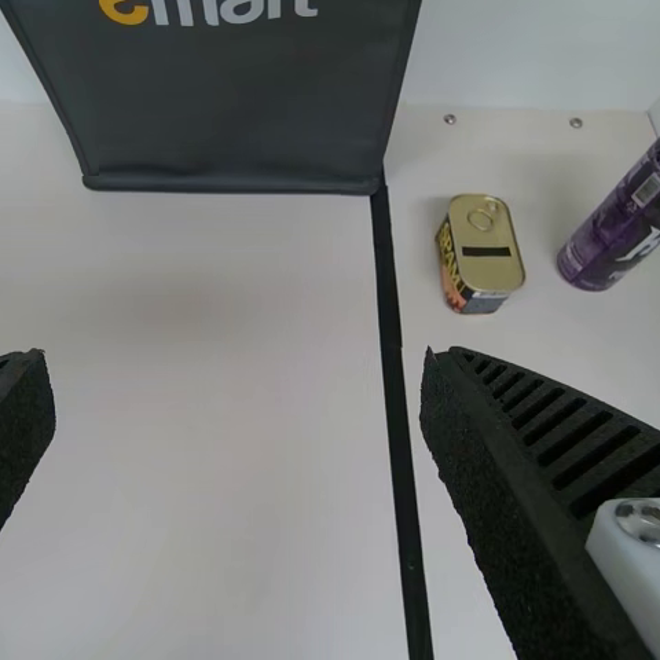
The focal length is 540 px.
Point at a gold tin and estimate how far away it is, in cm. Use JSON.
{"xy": [481, 261], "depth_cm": 45.6}
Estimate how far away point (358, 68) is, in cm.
41.3
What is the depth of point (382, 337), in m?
0.48
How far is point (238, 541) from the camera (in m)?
0.40
